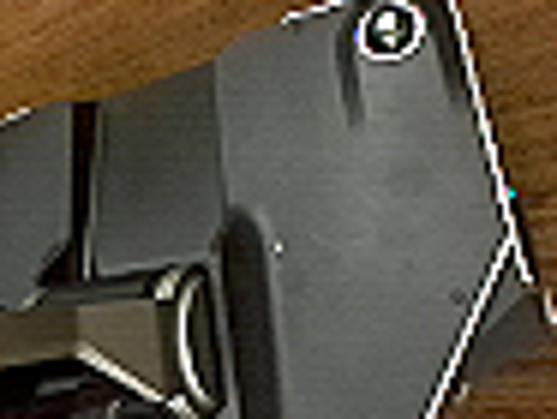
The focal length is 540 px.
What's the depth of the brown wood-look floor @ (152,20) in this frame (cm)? 74.5 cm from the camera.
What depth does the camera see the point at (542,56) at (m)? 0.544 m.
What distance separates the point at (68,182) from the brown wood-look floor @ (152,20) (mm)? It's about 294 mm.
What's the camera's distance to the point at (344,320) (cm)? About 45.0 cm from the camera.
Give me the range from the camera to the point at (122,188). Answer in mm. The point at (122,188) sits about 602 mm away.
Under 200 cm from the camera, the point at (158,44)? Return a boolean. True
